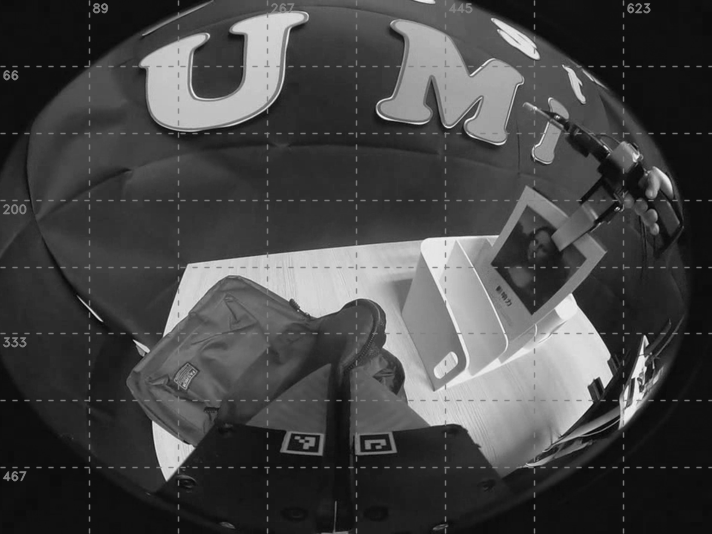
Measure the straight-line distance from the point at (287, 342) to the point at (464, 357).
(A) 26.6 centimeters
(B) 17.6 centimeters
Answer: A
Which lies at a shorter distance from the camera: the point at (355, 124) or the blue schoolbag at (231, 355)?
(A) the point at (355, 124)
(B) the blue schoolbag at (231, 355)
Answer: B
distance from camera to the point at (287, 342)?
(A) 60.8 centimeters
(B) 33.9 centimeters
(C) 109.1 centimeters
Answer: B
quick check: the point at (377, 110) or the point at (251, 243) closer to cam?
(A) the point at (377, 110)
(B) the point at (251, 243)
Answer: A
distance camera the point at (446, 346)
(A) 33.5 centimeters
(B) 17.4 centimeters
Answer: A
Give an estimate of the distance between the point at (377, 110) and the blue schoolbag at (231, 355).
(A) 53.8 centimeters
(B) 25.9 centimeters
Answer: A
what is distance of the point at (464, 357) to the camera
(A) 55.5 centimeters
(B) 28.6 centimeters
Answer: B
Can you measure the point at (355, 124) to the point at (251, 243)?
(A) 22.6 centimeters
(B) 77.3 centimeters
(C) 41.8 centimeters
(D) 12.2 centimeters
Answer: C
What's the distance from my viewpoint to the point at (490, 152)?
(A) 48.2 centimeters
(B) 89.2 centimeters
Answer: A
